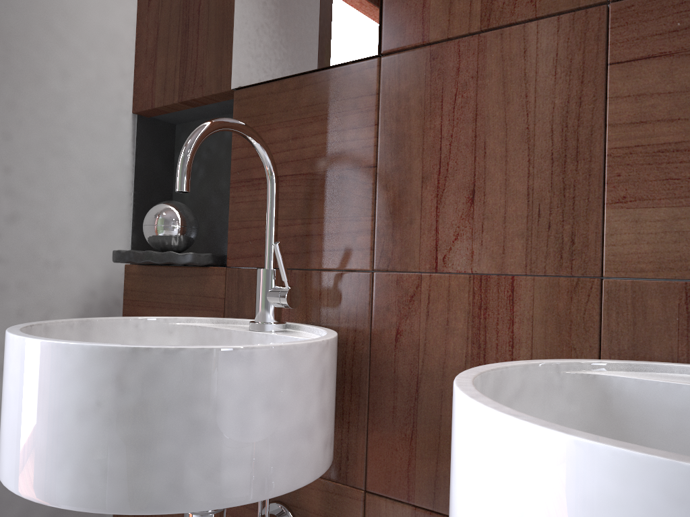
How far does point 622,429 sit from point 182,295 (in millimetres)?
804

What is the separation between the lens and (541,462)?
0.32m

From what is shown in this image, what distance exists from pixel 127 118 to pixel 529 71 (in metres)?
0.86

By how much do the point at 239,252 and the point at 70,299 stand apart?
38 centimetres

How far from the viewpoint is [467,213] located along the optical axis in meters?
0.78

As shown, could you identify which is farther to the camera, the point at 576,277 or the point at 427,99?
the point at 427,99

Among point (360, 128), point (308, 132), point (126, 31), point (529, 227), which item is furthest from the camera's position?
point (126, 31)

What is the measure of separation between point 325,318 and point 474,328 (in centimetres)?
25

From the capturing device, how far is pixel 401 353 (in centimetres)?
83

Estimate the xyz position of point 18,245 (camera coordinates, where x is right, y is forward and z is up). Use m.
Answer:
(-0.59, 1.08, 0.02)

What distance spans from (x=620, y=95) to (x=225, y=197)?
2.63ft

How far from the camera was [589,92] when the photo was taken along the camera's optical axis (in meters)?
0.70

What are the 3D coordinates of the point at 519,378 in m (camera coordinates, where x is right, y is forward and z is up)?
(0.17, 0.57, -0.11)

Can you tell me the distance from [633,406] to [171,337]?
27.1 inches

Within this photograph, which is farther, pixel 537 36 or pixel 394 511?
pixel 394 511

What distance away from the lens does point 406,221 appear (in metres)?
0.84

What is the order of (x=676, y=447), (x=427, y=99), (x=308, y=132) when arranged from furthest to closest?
(x=308, y=132) → (x=427, y=99) → (x=676, y=447)

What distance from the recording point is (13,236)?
107cm

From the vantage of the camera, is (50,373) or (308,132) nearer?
(50,373)

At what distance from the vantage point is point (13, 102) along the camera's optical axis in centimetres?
107

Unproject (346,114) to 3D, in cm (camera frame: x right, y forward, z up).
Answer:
(0, 91, 22)

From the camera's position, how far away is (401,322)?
836 mm

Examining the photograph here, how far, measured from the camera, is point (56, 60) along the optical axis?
1132mm
